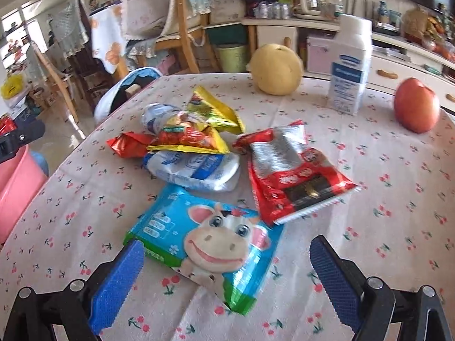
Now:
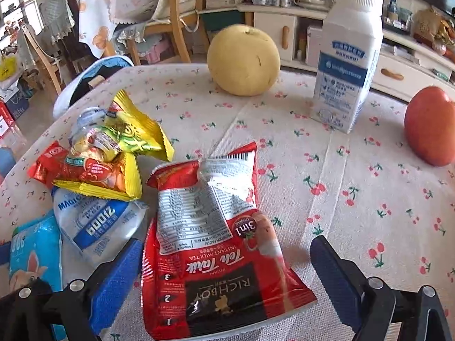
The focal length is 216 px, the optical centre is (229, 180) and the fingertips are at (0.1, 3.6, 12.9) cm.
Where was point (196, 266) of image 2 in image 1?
[285, 179]
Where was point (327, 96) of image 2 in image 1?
[338, 91]
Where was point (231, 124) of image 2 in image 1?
[275, 113]
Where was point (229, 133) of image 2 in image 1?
[276, 118]
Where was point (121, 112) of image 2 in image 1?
[203, 100]
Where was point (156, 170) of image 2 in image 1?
[240, 136]
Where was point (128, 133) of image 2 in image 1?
[214, 113]
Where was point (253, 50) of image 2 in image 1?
[285, 61]
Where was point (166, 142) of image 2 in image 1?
[240, 121]
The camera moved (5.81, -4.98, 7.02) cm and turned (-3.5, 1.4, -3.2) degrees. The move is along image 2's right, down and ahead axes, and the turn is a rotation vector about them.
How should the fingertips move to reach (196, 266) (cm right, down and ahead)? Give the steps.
Match in image 1: (285, 179)
Lens distortion: too large to triangulate
Estimated depth: about 9.7 cm
Right of the camera: about -1.6 cm
Down from the camera: about 4.2 cm
From the fingertips = (right, down, depth) - fingertips = (-1.6, 4.2, 9.7) - (0.1, 3.6, 12.9) = (-1.7, 0.6, -3.2) cm
Between the fingers? maybe
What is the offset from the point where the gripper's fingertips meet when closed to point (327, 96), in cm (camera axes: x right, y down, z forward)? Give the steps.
Match in image 1: (338, 91)
Lens distortion: too large to triangulate
Estimated depth: about 16.6 cm
Right of the camera: about 8.7 cm
Down from the camera: about -7.5 cm
From the fingertips = (right, down, depth) - fingertips = (8.7, -7.5, 16.6) - (0.1, 3.6, 12.9) = (8.6, -11.1, 3.7) cm
Between the fingers? no
